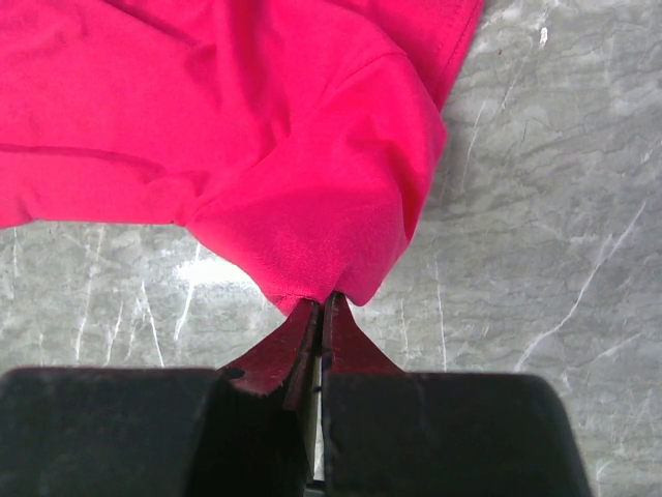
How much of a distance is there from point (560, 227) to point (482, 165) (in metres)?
0.054

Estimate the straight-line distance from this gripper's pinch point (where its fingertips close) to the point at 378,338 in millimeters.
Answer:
118

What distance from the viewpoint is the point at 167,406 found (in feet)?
0.105

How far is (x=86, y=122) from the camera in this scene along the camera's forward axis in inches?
10.71

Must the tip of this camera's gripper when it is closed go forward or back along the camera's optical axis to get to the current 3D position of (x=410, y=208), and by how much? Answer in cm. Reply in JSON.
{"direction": "forward", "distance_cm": 6.3}

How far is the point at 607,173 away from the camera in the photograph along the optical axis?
0.208 metres

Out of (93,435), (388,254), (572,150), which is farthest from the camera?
(572,150)

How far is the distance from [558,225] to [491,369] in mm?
93

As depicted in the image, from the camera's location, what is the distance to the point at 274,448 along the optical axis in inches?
2.23

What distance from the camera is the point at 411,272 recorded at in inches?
9.58

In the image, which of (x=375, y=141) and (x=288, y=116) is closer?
(x=375, y=141)

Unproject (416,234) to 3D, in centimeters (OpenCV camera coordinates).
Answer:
(4.5, -0.7, 23.8)

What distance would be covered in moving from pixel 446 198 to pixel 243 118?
0.417 ft

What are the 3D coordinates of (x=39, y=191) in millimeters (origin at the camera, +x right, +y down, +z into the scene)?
(-211, -39, 283)

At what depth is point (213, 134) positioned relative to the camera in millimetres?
249

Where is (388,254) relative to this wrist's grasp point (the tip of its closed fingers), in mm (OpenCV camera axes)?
(28, -15, 39)

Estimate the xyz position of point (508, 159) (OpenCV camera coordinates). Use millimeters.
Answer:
(91, -47, 218)

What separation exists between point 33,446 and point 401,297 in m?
0.227

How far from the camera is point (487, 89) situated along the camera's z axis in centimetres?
21.4

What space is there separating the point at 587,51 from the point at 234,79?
0.613 ft

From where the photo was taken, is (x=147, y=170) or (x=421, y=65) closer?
(x=421, y=65)

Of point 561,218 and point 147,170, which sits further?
point 147,170

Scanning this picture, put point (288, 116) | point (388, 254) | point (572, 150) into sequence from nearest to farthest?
1. point (388, 254)
2. point (572, 150)
3. point (288, 116)

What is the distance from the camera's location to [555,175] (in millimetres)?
214

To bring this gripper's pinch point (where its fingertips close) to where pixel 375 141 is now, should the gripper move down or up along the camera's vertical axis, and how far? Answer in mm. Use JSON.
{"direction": "up", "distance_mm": 74}

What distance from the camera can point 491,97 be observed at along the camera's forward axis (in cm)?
21.4

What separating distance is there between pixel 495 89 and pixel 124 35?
22.6cm
